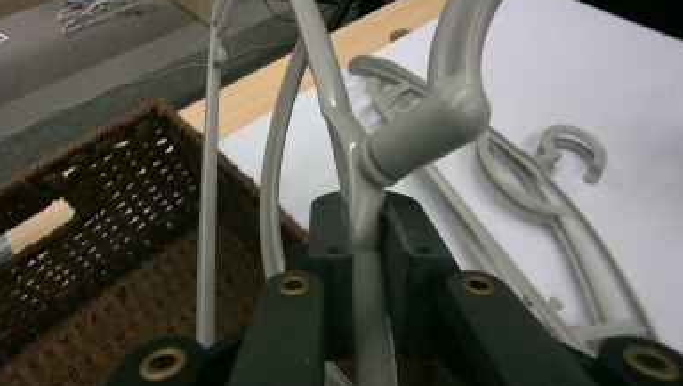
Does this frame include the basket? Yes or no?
Yes
